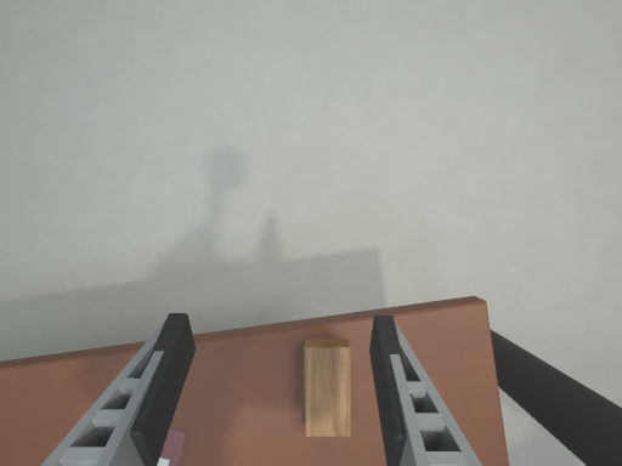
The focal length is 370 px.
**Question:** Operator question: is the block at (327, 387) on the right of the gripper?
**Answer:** Yes

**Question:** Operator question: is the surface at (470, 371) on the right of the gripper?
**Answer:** Yes

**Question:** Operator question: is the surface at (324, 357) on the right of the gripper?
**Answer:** Yes

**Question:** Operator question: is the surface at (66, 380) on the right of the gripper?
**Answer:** No

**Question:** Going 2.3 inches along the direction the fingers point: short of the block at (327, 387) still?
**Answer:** Yes

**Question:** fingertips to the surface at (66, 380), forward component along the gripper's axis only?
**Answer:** 4.9 inches

